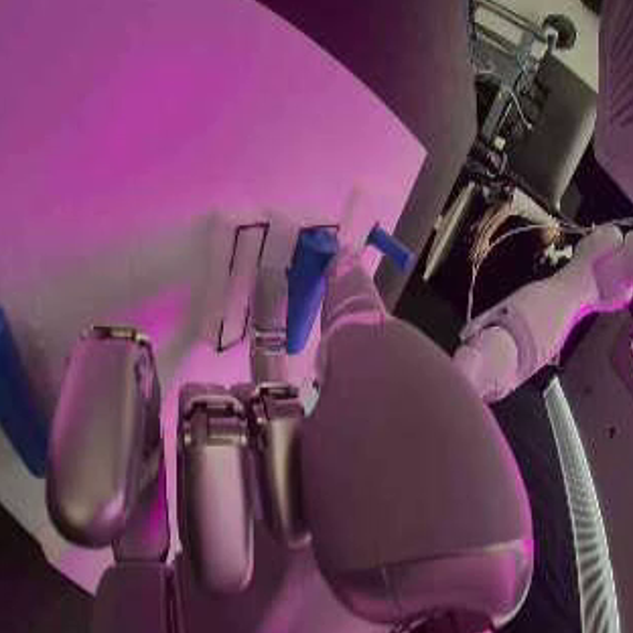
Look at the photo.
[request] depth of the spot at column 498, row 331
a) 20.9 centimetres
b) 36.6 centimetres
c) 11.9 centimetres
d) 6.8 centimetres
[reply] b)
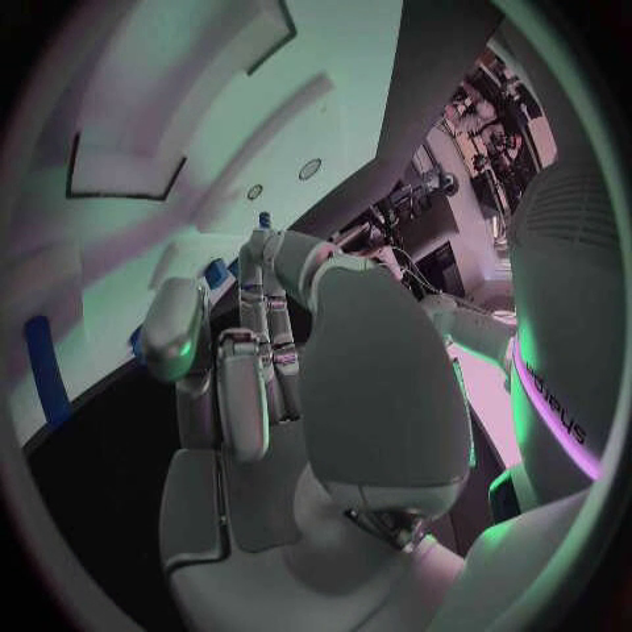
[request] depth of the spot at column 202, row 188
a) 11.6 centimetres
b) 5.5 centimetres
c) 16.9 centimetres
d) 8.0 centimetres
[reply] d)
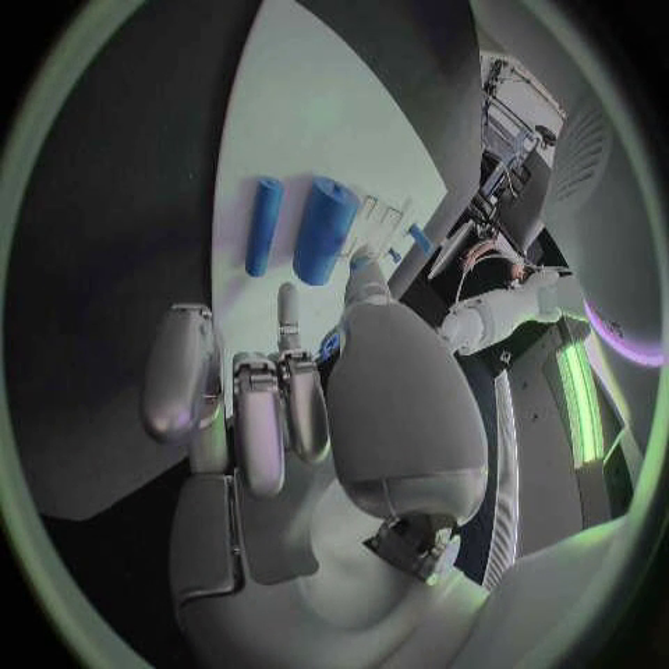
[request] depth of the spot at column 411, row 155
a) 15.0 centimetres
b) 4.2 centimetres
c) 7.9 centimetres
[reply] a)
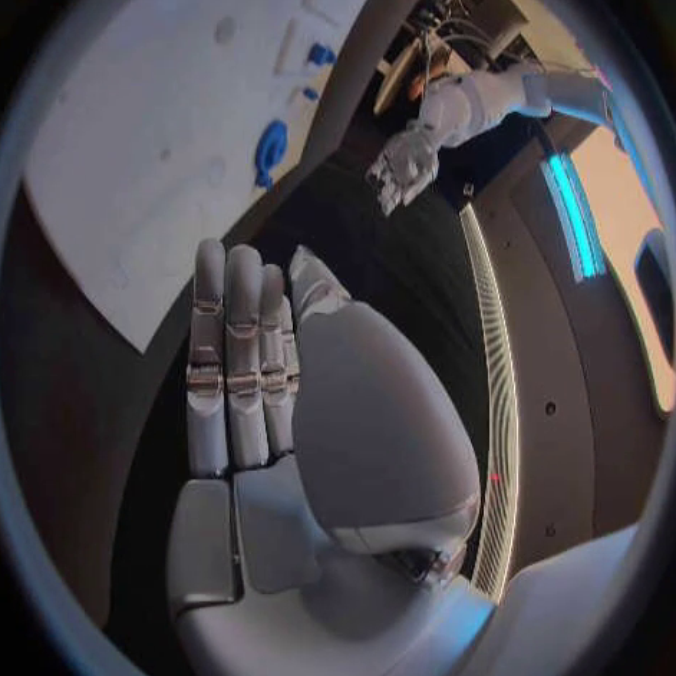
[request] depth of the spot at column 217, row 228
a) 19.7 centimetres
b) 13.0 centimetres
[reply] a)
